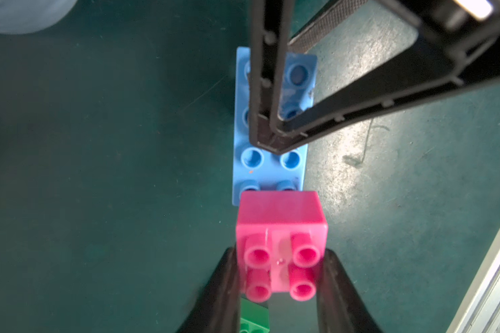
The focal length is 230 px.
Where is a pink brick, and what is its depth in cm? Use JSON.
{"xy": [281, 227], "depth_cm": 7.5}
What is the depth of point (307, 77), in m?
0.083
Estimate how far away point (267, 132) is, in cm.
8.2
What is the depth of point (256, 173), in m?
0.094
